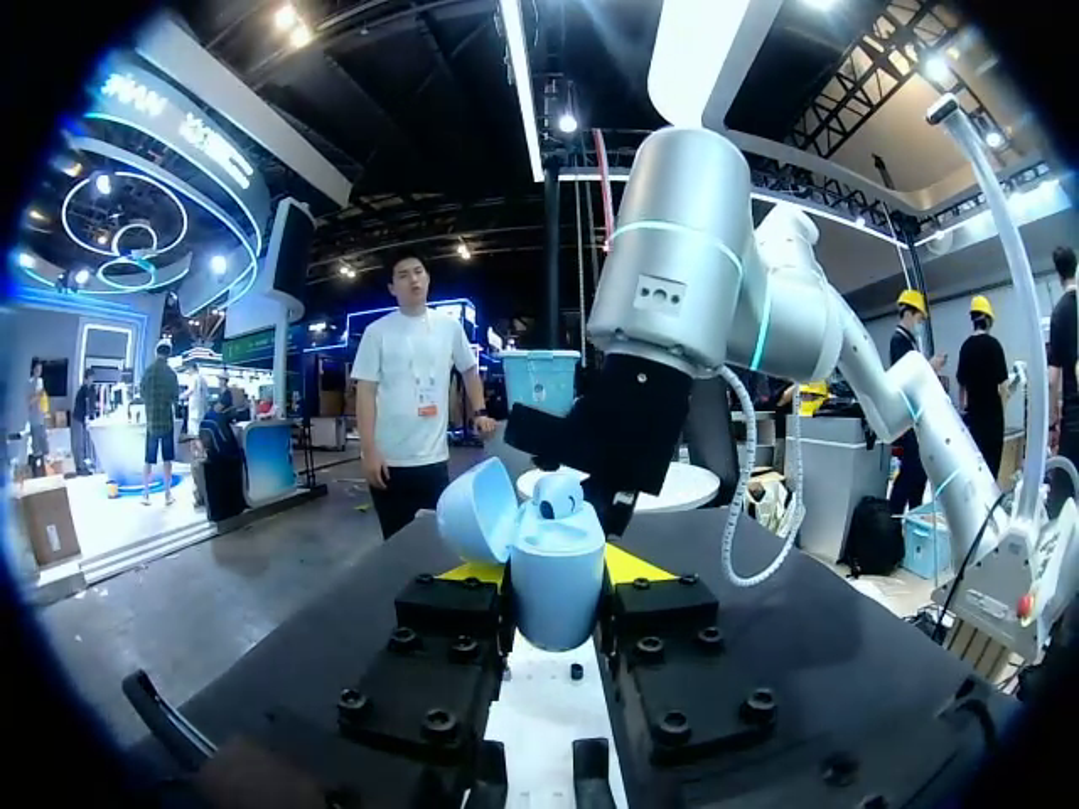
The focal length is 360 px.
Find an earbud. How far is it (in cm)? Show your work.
Location: (560, 496)
Endpoints: (533, 496), (582, 496)
Span in the image = 582 - 533 = 49 px
True span: about 1.4 cm
Depth = focal length * true span / span in the image = 360 * 1.4 / 49 = 10.3 cm
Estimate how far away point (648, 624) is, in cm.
7.0
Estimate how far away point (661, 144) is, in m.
0.198
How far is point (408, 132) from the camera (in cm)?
302.2
